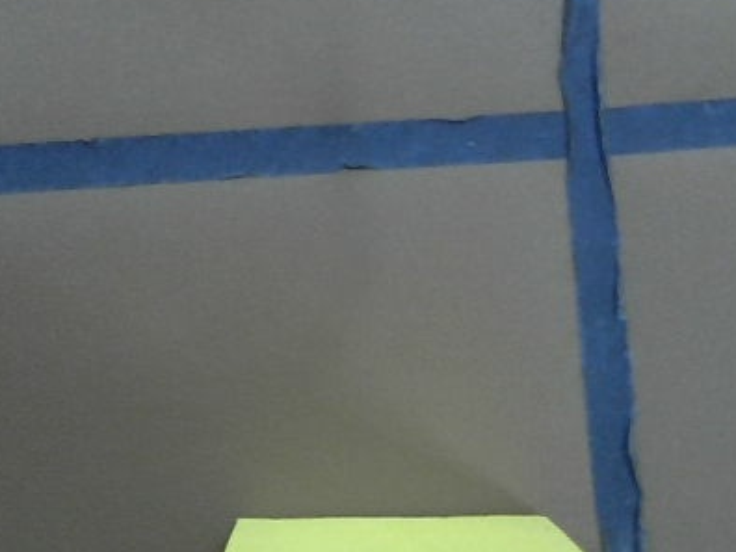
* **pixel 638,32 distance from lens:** 0.18 metres
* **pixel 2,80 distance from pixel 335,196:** 0.07 metres
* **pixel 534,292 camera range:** 0.18 metres
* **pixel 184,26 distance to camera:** 0.17 metres
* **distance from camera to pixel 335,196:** 0.17 metres
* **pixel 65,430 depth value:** 0.17 metres
